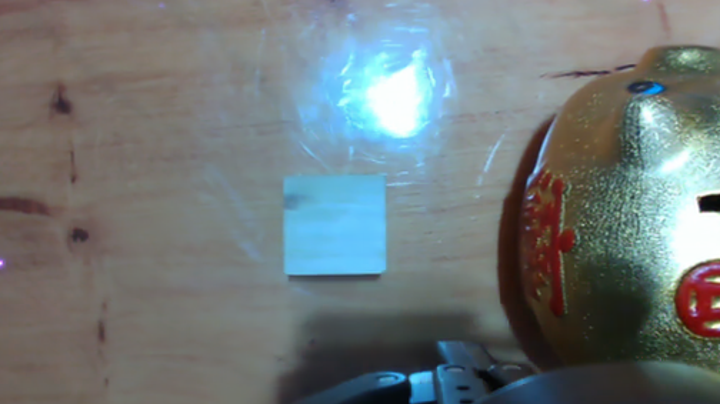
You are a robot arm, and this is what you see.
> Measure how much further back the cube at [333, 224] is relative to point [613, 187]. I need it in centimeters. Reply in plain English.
The cube at [333, 224] is more remote from the camera than point [613, 187] by 5.6 centimeters.
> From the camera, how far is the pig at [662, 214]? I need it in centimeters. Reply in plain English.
Measured from the camera, the pig at [662, 214] is 24.7 centimeters away.
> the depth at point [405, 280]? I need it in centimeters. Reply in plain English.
Point [405, 280] sits 36.1 centimeters from the camera.
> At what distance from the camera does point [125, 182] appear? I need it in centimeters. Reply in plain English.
The distance from the camera to point [125, 182] comes out to 35.9 centimeters.
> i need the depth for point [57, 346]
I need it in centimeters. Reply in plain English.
Point [57, 346] is at a depth of 35.9 centimeters.
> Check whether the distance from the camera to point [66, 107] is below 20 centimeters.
Nope
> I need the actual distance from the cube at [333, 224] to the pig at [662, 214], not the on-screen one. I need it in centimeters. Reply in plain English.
The estimated distance from the pig at [662, 214] to the cube at [333, 224] is 14.3 centimeters.
